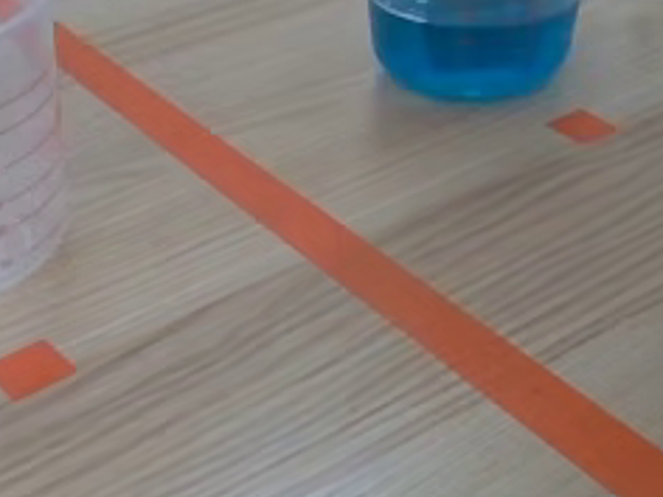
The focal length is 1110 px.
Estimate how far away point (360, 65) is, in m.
0.45
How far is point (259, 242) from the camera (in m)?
0.35
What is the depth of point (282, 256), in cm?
34.4
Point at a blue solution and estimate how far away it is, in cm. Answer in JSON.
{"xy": [476, 37], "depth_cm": 39.3}
